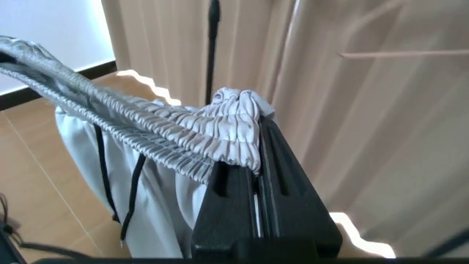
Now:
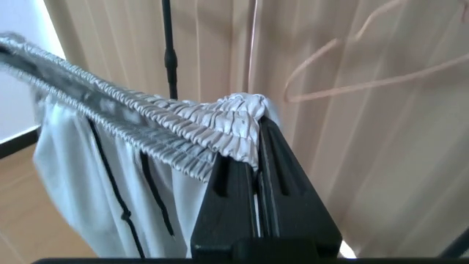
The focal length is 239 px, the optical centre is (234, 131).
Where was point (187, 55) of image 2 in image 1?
[227, 11]
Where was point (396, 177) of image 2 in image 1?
[421, 166]
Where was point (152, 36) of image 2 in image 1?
out of view
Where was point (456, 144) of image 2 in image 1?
out of view
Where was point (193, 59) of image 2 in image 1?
[233, 16]
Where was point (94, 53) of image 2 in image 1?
[132, 0]
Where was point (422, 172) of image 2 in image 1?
[452, 164]
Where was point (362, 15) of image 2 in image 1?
out of view
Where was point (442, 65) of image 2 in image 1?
out of view
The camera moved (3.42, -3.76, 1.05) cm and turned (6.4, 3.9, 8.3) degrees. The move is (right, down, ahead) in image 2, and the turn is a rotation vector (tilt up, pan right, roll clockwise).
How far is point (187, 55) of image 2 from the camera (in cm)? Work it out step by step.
Same point in image 1: (227, 11)
Lens distortion: small
Corrected for the turn = (227, 11) rotated by (-6.4, -3.9, -8.3) degrees = (197, 45)
Shift in x = 197 - 187 = 10 px
Pixels from centre = 197 - 234 = -37 px
Depth = (focal length * move right - pixels from centre * move ahead) / shift = (239 * 3.42 - (-37) * 1.05) / 10 = (817.38 - (-38.85)) / 10 = 856.23 / 10 = 85.6 cm
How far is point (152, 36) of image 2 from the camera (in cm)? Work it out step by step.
Same point in image 1: out of view, so can't triangulate
Depth by eye ~ 86.2 cm
